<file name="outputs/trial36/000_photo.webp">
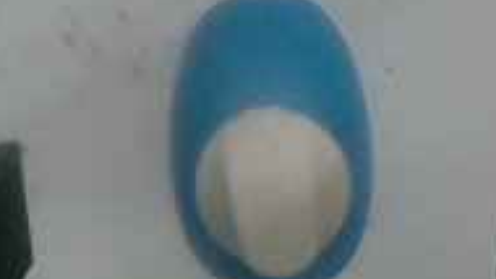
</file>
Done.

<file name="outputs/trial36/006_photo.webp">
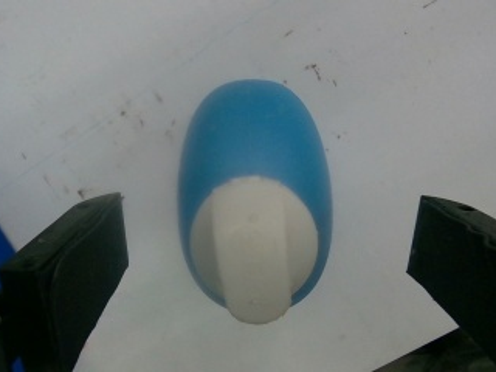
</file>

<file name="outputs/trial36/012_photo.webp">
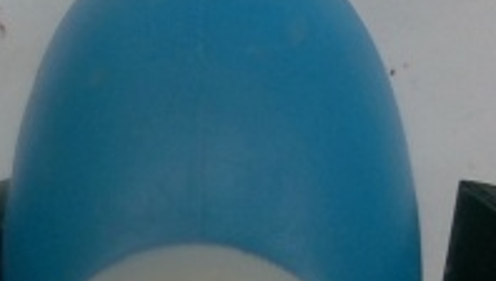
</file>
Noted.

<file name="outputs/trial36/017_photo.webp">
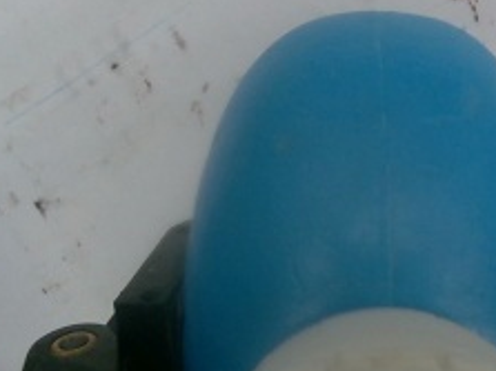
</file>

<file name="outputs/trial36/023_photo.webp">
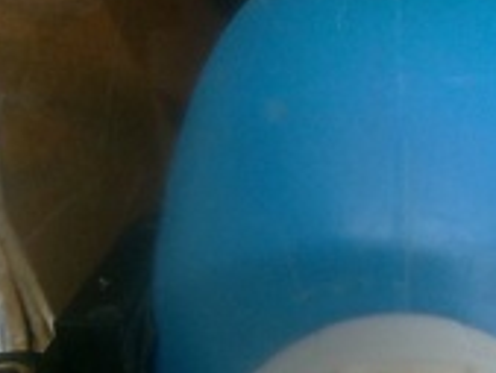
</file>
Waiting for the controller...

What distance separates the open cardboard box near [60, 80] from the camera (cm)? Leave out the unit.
11.2
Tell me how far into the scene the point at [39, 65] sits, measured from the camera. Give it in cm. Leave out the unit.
10.6
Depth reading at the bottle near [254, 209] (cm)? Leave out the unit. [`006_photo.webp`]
8.1
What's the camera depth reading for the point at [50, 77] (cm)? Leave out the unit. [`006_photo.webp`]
26.6
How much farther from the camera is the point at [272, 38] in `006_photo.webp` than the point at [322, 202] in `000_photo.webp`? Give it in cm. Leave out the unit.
14.6
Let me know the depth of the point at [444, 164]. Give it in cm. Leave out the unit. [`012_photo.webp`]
22.9
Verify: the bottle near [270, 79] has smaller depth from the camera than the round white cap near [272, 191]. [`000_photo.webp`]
nope
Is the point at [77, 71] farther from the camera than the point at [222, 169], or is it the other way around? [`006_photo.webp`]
point at [77, 71]
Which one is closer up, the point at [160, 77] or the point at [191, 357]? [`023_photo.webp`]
point at [191, 357]
